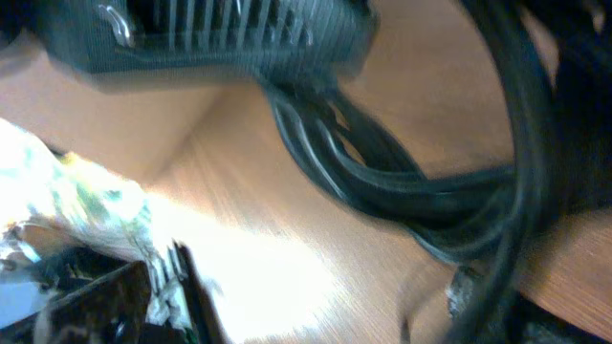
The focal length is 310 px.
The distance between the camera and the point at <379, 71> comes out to 42 cm.
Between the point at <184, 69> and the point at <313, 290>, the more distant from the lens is the point at <313, 290>.
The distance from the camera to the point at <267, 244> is 38 cm.
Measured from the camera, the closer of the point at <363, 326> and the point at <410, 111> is the point at <363, 326>.
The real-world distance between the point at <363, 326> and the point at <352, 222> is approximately 10 cm.
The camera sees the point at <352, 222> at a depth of 32 cm.
